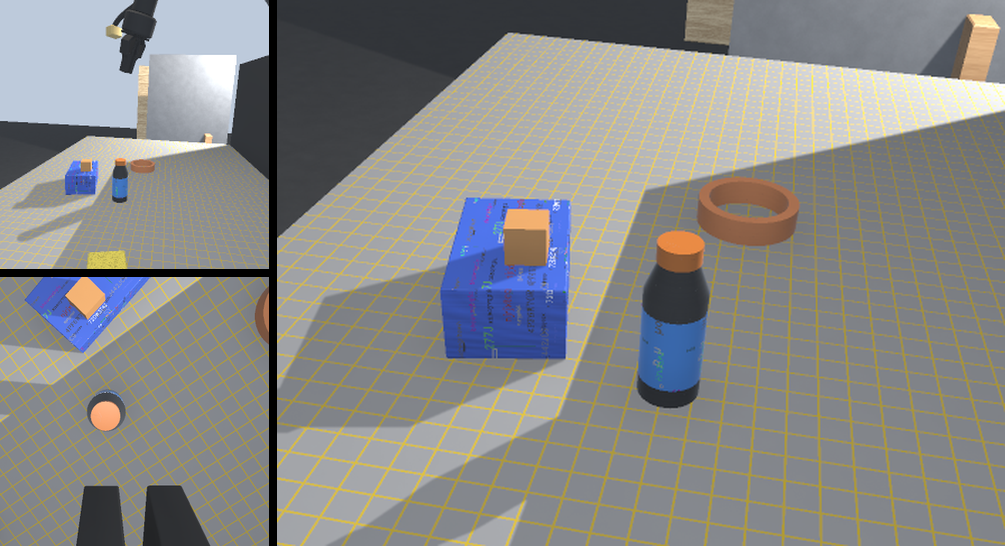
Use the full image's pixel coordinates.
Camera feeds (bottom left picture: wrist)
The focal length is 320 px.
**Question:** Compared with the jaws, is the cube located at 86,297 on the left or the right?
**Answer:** Left.

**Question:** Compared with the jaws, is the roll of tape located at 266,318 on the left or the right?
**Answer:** Right.

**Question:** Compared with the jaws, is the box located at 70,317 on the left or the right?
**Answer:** Left.

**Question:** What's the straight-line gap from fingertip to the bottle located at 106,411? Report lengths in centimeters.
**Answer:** 23.6 cm.

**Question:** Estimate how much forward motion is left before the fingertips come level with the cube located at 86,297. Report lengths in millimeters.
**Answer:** 290 mm.

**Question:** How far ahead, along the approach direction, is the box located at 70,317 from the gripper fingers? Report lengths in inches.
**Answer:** 12.4 in.

